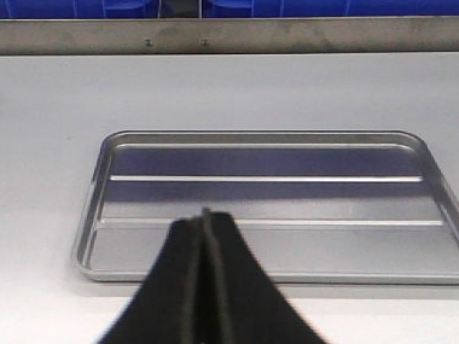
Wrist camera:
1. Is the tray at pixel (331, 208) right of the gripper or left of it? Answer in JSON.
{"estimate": "right"}
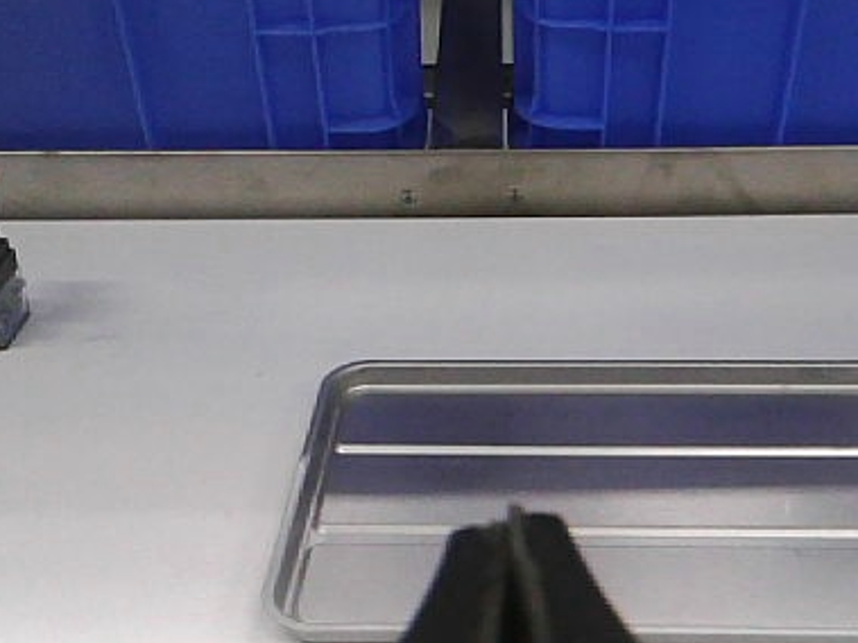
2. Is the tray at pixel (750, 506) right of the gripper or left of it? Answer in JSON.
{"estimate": "right"}
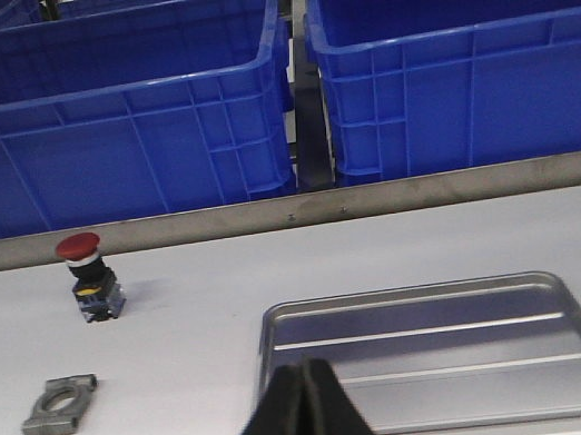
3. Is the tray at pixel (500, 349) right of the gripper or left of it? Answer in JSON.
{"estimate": "right"}
